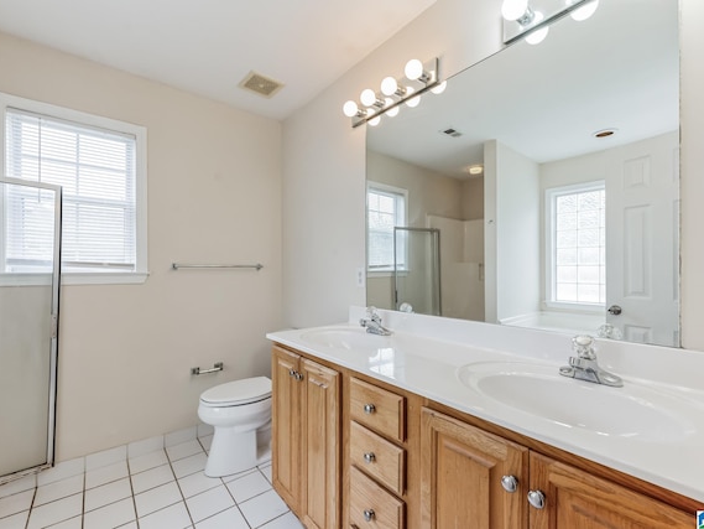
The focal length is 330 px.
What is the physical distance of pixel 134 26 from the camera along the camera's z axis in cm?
166

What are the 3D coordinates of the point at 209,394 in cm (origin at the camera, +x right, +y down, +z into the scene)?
(-86, 78, 196)

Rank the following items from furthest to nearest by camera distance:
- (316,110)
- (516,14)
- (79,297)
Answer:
(316,110) > (79,297) > (516,14)

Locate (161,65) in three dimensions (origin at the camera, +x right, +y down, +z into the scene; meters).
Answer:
(-1.16, -1.21, 1.97)

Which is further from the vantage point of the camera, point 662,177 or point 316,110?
point 316,110

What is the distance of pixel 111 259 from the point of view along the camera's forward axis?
2020 millimetres

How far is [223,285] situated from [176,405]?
863 millimetres

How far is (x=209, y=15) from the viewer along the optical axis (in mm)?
1586

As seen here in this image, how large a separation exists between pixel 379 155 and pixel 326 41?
66cm

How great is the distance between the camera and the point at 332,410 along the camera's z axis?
4.03 ft

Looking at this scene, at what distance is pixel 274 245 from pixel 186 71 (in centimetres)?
129

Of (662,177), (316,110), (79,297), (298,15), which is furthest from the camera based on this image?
(316,110)

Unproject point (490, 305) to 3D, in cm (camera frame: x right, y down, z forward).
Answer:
(57, 17, 135)

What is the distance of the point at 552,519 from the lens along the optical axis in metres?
0.66

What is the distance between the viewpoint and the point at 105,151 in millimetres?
2012

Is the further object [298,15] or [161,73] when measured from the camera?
[161,73]

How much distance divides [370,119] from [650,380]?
165cm

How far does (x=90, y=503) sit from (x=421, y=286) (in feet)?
6.57

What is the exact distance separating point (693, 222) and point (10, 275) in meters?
2.87

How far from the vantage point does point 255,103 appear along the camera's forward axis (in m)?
2.41

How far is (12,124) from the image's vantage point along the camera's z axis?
173 centimetres

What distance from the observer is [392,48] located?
172cm

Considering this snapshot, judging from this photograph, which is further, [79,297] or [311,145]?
[311,145]
